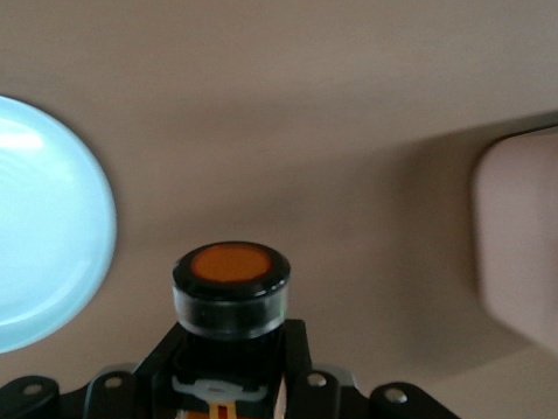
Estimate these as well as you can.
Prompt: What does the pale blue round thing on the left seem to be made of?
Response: Smooth, shiny plastic or ceramic

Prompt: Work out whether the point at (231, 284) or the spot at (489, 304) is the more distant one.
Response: spot at (489, 304)

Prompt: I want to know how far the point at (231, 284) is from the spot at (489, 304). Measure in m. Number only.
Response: 0.433

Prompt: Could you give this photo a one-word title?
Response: Tabletop

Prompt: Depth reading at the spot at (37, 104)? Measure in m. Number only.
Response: 0.318

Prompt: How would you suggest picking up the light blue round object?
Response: Grip it gently by its rim

